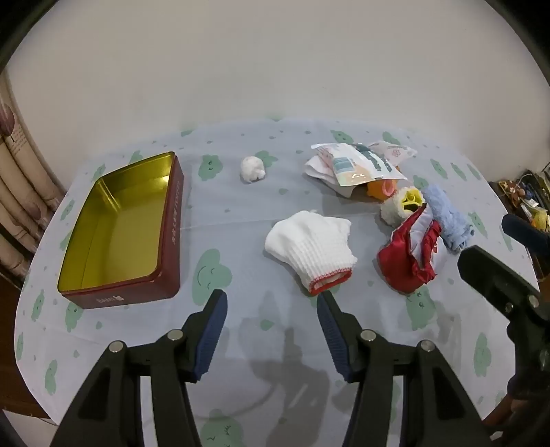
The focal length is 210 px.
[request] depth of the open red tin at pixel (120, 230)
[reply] 287 millimeters
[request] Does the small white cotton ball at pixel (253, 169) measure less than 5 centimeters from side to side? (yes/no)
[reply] yes
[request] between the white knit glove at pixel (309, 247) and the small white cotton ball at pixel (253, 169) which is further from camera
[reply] the small white cotton ball
